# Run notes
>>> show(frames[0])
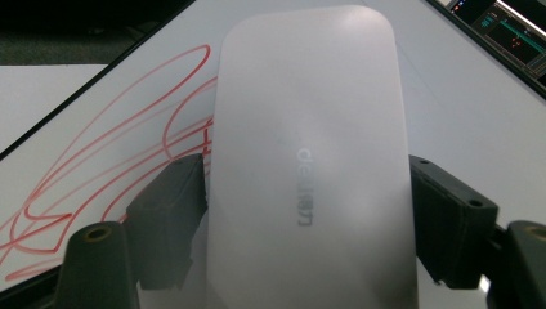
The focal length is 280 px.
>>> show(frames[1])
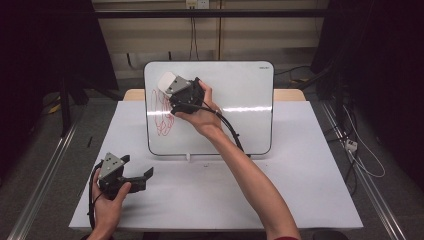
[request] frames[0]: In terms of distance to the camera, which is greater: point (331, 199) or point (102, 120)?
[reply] point (102, 120)
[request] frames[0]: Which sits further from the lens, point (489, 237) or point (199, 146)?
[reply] point (199, 146)
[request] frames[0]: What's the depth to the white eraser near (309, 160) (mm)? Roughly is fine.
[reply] 83
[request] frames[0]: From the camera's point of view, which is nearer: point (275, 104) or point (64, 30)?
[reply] point (275, 104)
